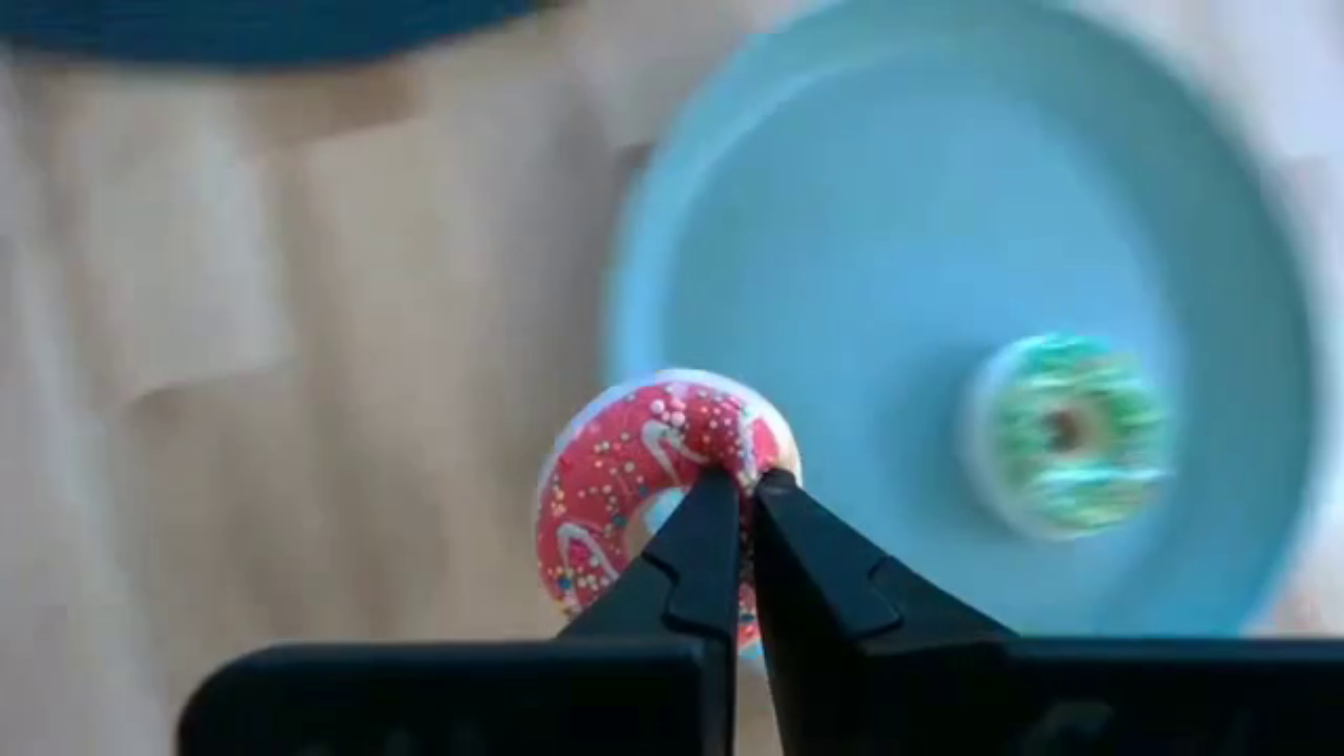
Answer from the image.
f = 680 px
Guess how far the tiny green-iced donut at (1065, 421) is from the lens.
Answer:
About 17.3 centimetres from the camera.
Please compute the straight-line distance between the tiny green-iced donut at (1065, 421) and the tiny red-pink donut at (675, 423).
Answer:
Approximately 11.7 centimetres.
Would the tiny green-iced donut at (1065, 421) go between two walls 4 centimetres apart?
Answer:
No
